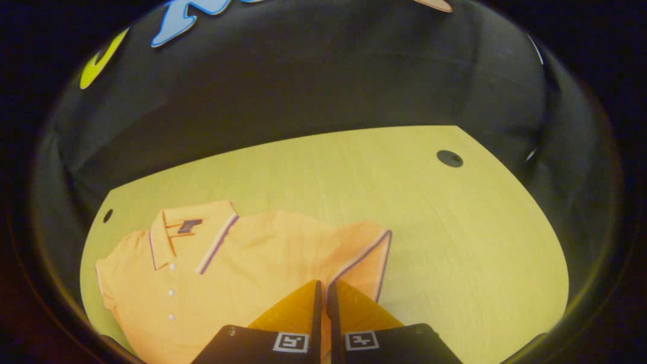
Operator: what is distance of the wooden counter at (421, 218) to the camera
Roughly is fine.
Robot: Somewhere near 236 mm.
Operator: How far does point (363, 314) lie from the point of view of this shot? Roughly is fine.
Robot: Somewhere near 82 mm.
Operator: Which has the lower depth value, point (346, 317) or point (428, 184)?
Robot: Point (346, 317), it seems.
Operator: What's the z-distance of point (231, 179) from the camera? Roughly is fine.
Robot: About 342 mm from the camera.
Operator: Checking: how far is point (224, 167) from my camera right now? Roughly is fine.
Robot: The camera is 378 mm from point (224, 167).
